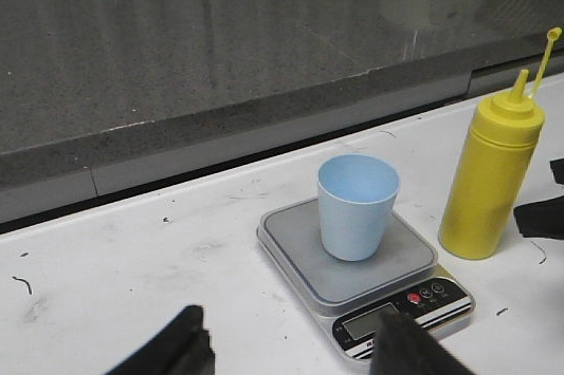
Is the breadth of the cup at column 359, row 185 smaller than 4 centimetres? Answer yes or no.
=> No.
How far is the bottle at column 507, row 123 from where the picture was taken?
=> Around 45.9 centimetres.
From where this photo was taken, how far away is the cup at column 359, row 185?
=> Around 50.7 centimetres.
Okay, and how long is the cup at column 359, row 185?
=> Around 10.1 centimetres.
